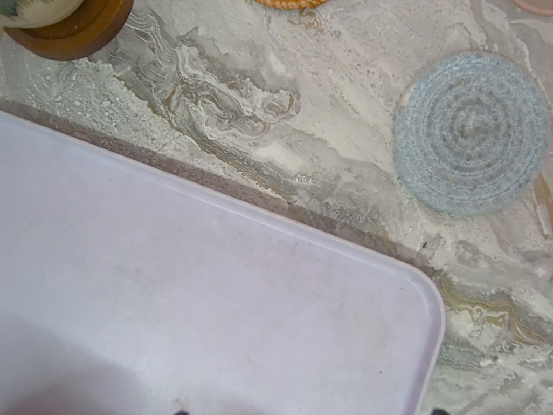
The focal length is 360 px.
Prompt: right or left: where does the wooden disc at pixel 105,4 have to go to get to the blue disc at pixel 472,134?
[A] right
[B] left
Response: [A] right

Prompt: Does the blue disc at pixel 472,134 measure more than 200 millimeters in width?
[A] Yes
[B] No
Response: [B] No

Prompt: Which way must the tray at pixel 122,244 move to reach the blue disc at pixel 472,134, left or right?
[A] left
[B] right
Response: [B] right

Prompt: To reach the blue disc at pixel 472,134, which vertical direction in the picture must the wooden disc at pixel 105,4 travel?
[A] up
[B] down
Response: [B] down

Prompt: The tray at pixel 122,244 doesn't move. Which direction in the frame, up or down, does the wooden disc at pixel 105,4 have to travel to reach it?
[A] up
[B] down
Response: [B] down

